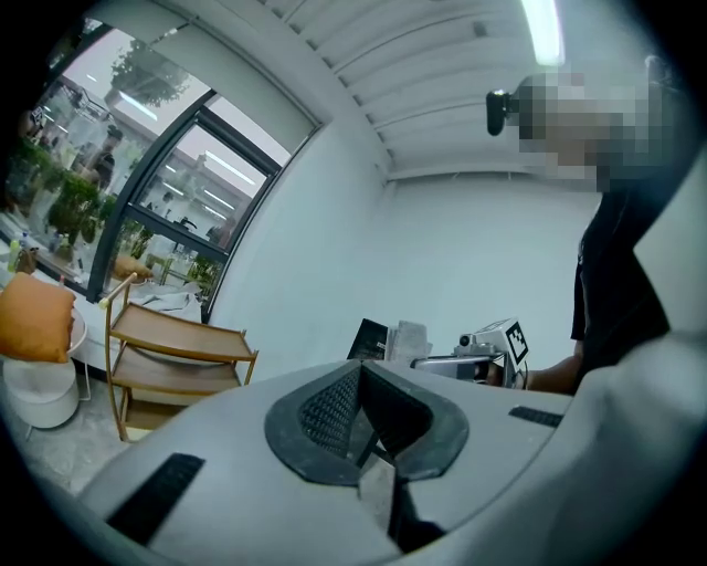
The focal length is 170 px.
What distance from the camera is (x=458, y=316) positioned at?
1.102 m

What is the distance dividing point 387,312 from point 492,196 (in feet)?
4.876

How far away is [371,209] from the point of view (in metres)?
1.851

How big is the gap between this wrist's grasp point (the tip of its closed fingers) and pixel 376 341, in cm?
92.3

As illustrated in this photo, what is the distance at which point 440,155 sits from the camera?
1.453 metres

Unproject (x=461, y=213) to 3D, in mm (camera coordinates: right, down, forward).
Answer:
(966, -611, 1339)

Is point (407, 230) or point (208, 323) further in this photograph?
point (407, 230)

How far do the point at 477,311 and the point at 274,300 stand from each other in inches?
59.13

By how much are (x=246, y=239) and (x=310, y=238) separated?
500 millimetres

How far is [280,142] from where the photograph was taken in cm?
110.8

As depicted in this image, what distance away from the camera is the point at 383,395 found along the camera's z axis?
7.9cm

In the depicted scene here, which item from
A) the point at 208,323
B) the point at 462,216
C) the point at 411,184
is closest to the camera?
the point at 208,323

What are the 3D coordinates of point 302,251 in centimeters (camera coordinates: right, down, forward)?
(-44.0, -22.9, 129.8)

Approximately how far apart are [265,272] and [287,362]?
84.0 centimetres

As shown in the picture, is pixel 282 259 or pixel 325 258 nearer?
pixel 282 259

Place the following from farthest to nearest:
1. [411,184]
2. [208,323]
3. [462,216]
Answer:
1. [411,184]
2. [462,216]
3. [208,323]

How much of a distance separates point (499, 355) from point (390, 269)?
1.384 meters

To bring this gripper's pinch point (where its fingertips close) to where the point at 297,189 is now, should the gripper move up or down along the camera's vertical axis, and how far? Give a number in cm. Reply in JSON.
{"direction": "up", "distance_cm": 75.0}

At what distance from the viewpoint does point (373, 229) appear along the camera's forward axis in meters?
1.818

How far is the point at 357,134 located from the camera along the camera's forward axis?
4.560 ft

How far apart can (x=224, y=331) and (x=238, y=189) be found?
106.4 centimetres

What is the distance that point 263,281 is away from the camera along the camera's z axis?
1101 mm

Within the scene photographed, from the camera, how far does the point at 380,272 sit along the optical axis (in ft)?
5.180

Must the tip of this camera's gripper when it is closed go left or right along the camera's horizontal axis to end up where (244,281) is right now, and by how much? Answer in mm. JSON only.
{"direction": "left", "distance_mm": 761}

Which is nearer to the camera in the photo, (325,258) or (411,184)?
(325,258)

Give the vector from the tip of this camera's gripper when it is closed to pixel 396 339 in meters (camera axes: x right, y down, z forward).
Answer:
(0.039, 0.018, 0.080)

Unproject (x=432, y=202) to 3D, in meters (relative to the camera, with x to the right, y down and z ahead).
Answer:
(0.776, -0.791, 1.538)
